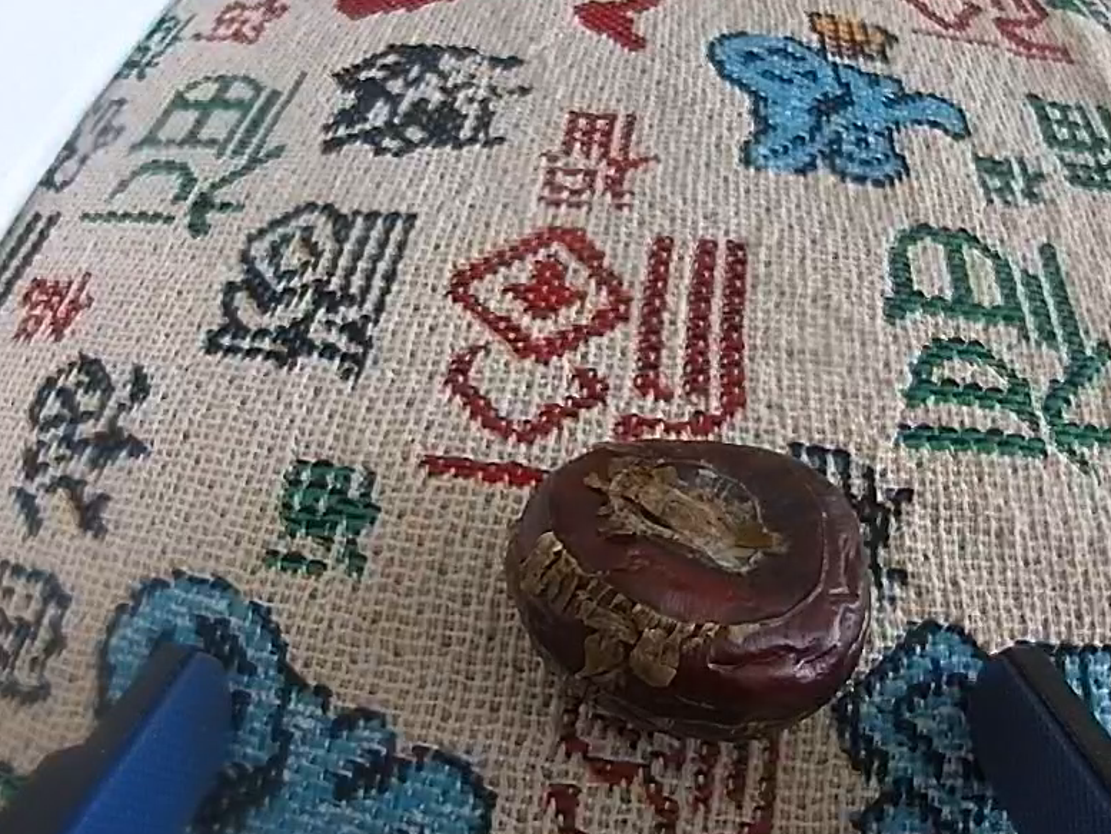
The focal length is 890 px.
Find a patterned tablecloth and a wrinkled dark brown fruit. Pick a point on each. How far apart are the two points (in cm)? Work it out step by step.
Patterned tablecloth: pixel (1038, 205), depth ≈ 17.0 cm
Wrinkled dark brown fruit: pixel (687, 588), depth ≈ 9.3 cm
Gap in the image plane ≈ 10.6 cm
Depth gap = 17.0 − 9.3 = 7.7 cm
Straight-line distance = √(gap in the image plane² + depth gap²) = √(10.6² + 7.7²) = 13.1 cm
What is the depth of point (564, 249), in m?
0.160
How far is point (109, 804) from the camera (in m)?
0.073
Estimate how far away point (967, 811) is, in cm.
10.0
